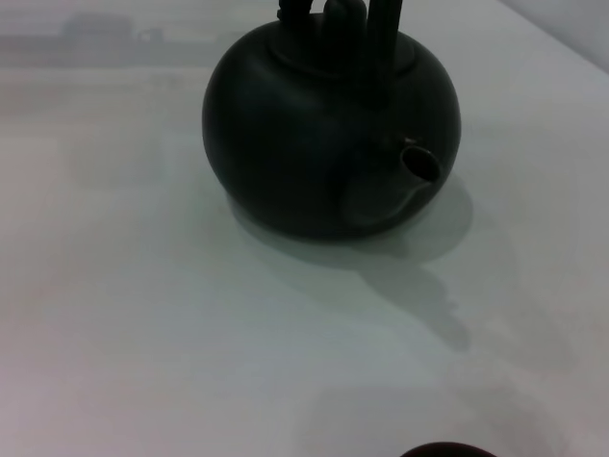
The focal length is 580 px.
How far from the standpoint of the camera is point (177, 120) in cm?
38.6

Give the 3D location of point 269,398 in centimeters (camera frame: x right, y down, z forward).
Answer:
(-1.4, 6.7, 23.1)

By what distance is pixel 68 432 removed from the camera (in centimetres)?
21.5

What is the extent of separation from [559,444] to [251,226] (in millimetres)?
174

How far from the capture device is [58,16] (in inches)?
19.56

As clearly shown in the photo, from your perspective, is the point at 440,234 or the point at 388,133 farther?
the point at 440,234

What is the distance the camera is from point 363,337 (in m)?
0.258

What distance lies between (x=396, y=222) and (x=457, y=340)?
0.216 feet

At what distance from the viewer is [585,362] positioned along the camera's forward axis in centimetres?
25.6

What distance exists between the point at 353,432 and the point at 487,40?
1.378 ft

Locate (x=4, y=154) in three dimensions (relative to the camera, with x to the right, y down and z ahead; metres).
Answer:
(-0.174, -0.043, 0.342)

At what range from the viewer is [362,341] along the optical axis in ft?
0.841

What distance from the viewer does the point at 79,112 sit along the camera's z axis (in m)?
0.384

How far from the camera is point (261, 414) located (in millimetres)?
226

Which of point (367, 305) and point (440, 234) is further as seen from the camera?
point (440, 234)

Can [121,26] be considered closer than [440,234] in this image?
No

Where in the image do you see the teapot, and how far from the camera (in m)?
(328,133), 0.250 m

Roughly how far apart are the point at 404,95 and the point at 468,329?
0.359ft
